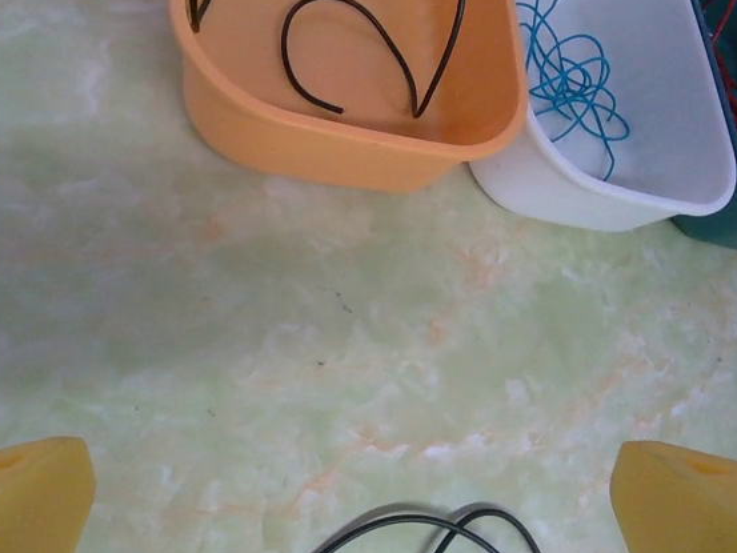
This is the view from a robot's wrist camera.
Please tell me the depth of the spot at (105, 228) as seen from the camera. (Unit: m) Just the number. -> 0.217
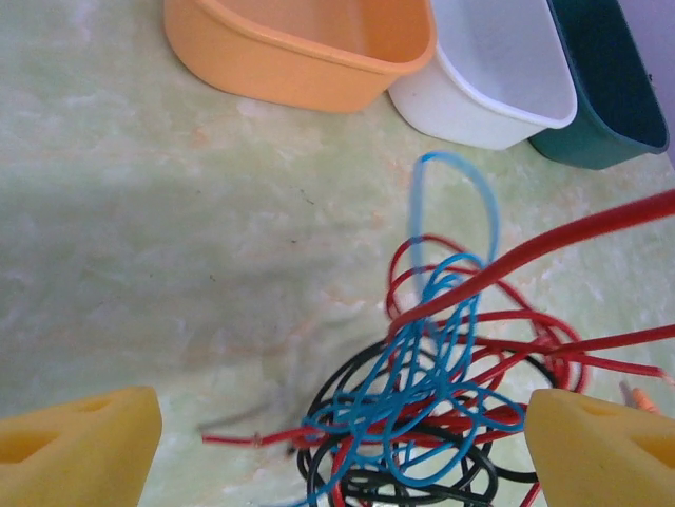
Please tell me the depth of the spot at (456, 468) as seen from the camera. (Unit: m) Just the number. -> 0.248
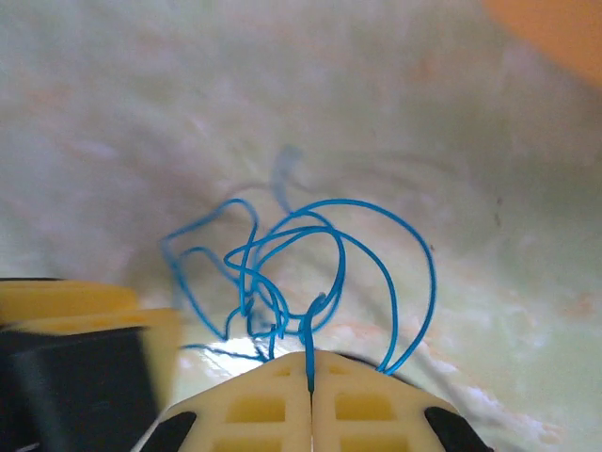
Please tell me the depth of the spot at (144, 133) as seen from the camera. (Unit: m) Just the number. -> 0.196
